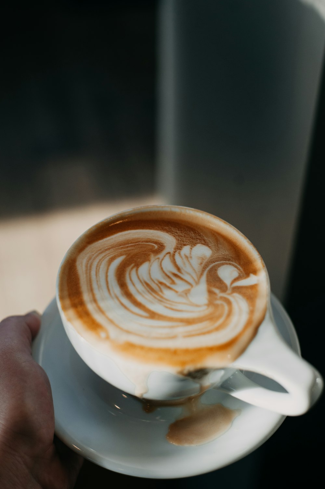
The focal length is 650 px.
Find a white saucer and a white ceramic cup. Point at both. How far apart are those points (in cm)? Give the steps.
White saucer: pixel (134, 427), depth ≈ 34.2 cm
White ceramic cup: pixel (225, 380), depth ≈ 32.7 cm
Gap in the image plane ≈ 5.4 cm
Depth gap = 34.2 − 32.7 = 1.5 cm
Straight-line distance = √(gap in the image plane² + depth gap²) = √(5.4² + 1.5²) = 5.6 cm
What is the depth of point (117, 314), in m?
0.32
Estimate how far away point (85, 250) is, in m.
0.35
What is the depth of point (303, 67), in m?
0.45
